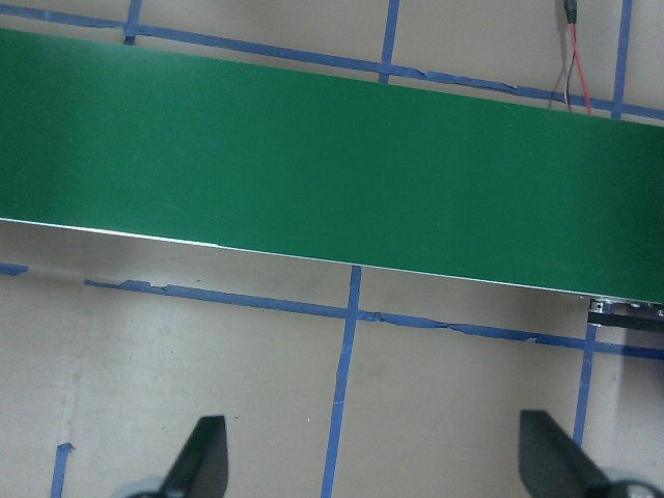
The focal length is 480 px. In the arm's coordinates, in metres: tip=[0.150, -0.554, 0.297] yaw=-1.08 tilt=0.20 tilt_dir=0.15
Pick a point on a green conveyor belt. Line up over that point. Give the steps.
Green conveyor belt: at (126, 139)
Going straight down, the gripper lands at: (326, 335)
Gap right in the picture ≈ -0.161 m
Gap up in the picture ≈ 0.168 m
Picture right, in the arm's axes = (cos(yaw), sin(yaw)) = (cos(-1.08), sin(-1.08)) = (0.471, -0.882)
Picture up, in the arm's axes = (-sin(yaw), cos(yaw)) = (0.882, 0.471)
Move = gap right * picture right + gap up * picture up = -0.161 * (0.471, -0.882) + 0.168 * (0.882, 0.471) = (0.072, 0.221) m
Target = tip + move = (0.150, -0.554) + (0.072, 0.221) = (0.222, -0.333) m
Distance to move = sqrt(0.072^2 + 0.221^2) = 0.232 m
Already lined up (within 0.02 m)? 0.232 >= 0.02, so no
